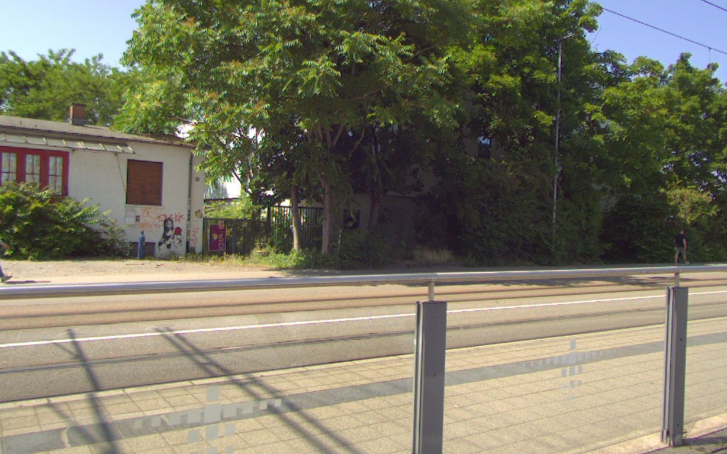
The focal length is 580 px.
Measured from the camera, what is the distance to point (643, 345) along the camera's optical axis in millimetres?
6482

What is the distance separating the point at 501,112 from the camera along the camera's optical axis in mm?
23483

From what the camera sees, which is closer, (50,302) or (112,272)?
(50,302)

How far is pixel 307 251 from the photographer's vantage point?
1984cm

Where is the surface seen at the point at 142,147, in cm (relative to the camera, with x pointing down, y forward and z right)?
(-290, 2124, -831)

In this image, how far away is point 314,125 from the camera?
18.2 meters

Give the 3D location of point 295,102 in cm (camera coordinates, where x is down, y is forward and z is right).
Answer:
(-314, 1524, -181)

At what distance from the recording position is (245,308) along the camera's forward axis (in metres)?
9.24

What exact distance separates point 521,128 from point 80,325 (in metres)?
23.0

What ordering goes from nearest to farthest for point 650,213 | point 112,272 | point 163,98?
point 112,272, point 163,98, point 650,213

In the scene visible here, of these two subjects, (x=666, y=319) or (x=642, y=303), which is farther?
(x=642, y=303)

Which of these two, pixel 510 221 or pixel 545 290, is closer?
pixel 545 290

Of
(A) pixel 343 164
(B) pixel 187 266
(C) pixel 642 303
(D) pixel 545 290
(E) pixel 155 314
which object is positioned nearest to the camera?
(E) pixel 155 314

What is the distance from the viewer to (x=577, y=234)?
90.5 feet

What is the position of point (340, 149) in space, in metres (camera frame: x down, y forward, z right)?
(-2.49, 19.55, -0.82)

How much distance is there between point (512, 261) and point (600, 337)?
17.6 metres

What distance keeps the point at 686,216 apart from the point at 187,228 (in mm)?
26060

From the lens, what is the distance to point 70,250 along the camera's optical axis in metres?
18.5

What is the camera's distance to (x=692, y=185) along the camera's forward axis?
110 feet

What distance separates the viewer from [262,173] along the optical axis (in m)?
21.0

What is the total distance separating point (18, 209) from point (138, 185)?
4.86 metres

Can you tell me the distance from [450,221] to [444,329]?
1699cm

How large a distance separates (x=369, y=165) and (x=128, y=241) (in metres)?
9.41
